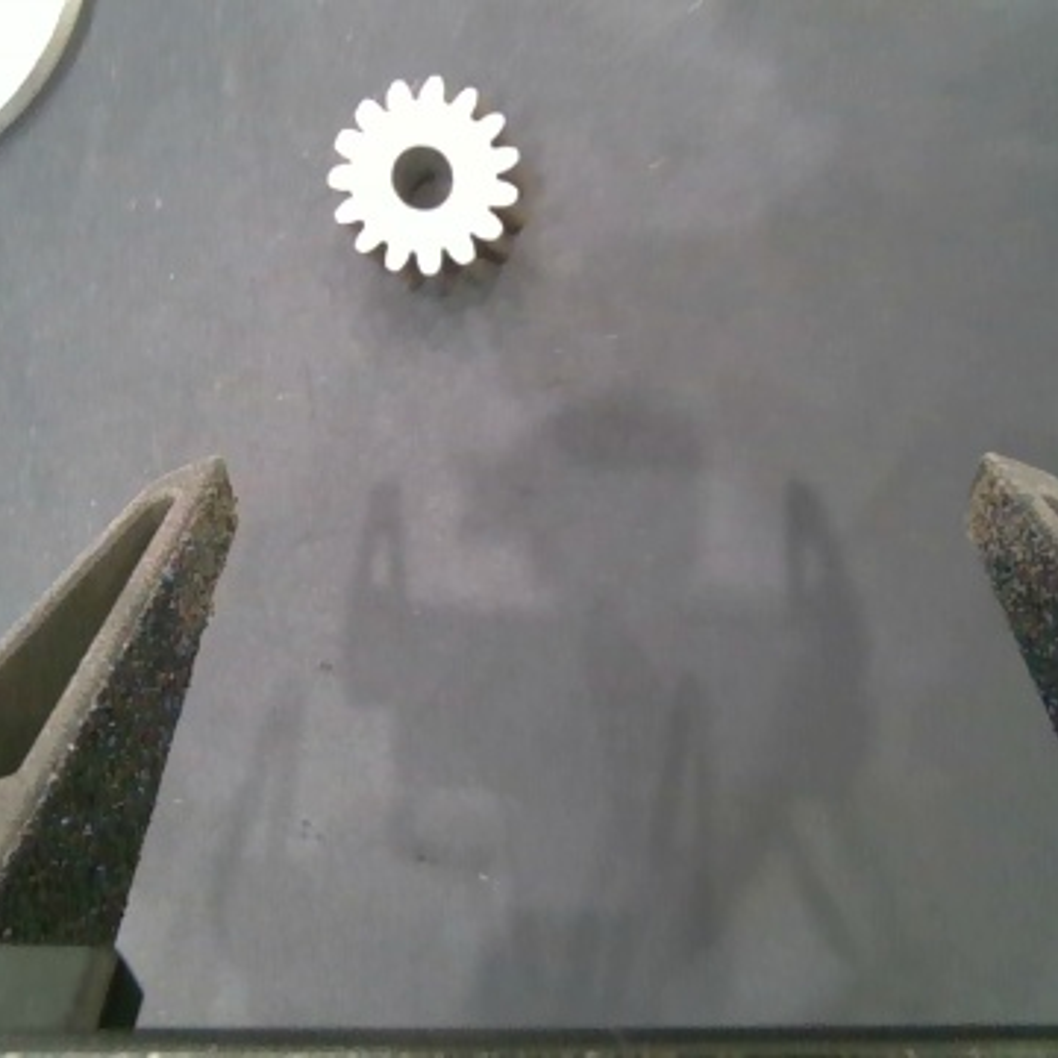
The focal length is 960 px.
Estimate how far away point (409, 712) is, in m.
0.252
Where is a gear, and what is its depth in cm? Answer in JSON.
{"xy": [424, 166], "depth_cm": 22.5}
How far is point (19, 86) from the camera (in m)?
0.235
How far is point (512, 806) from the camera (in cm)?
25.3
